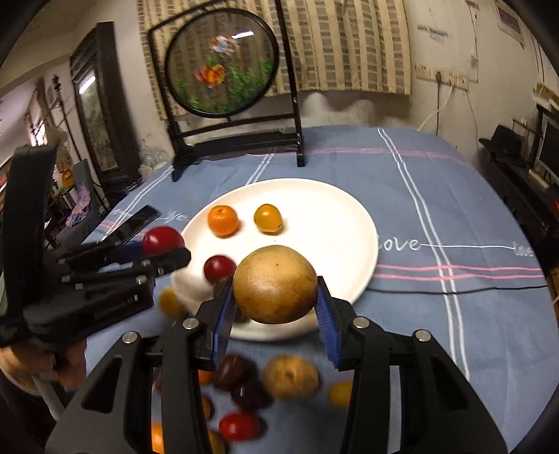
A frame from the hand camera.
From where the picture was taken, the large tan round fruit at (275, 284) is about 9.7 cm away.
From where the picture was taken, the surface at (248, 112) is about 106.4 cm away.
From where the picture was taken, the surface at (192, 151) is about 54.7 cm away.
From where the picture was taken, the surface at (393, 290) is about 19.9 cm away.
From where the picture was taken, the surface at (312, 258) is about 25.3 cm away.
From where the picture was taken, the surface at (183, 282) is about 23.0 cm away.
The surface at (311, 97) is at a depth of 93.9 cm.
